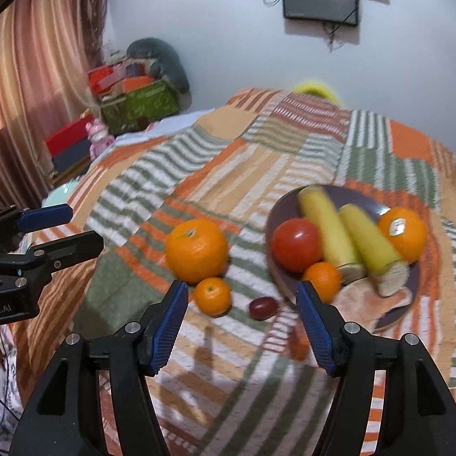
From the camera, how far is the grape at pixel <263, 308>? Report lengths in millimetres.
179

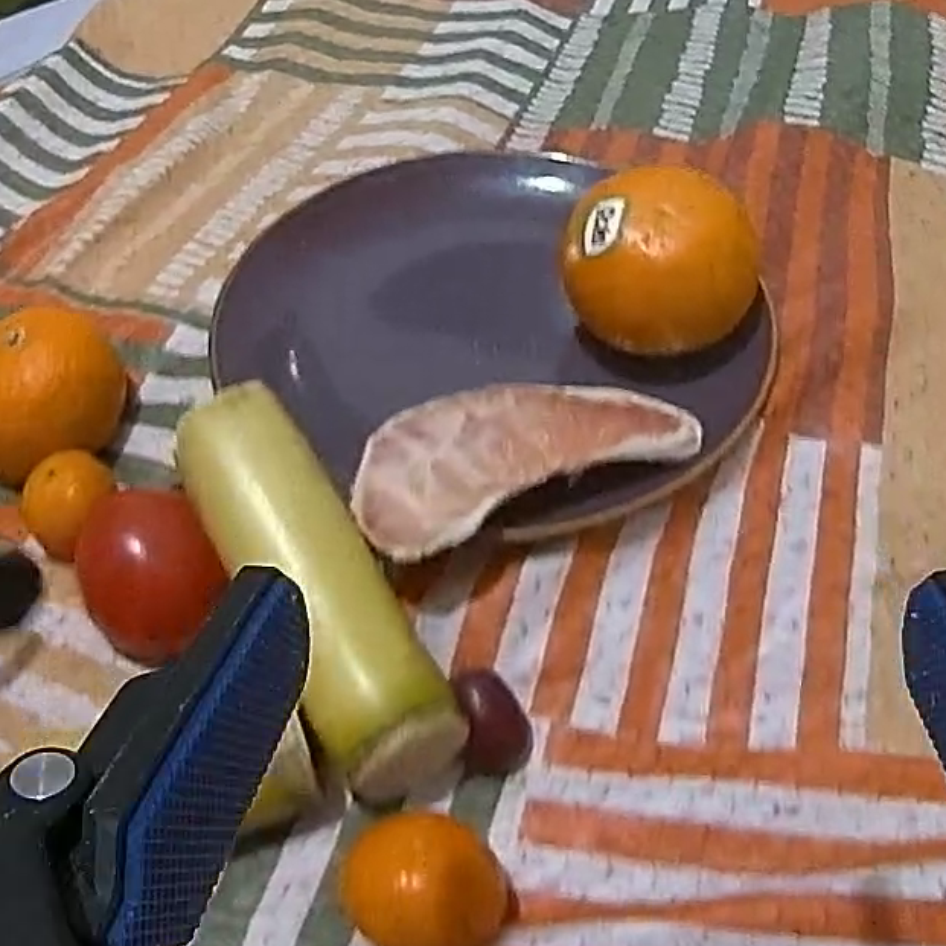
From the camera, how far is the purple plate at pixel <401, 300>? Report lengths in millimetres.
348

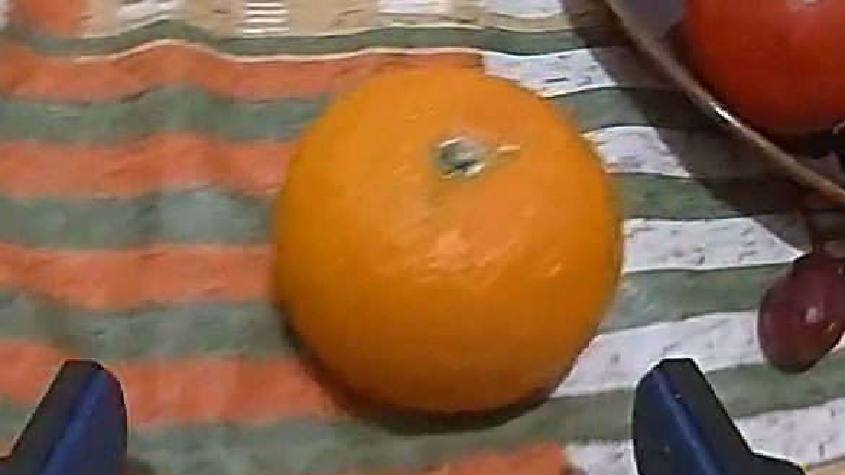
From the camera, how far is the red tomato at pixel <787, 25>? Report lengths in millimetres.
176

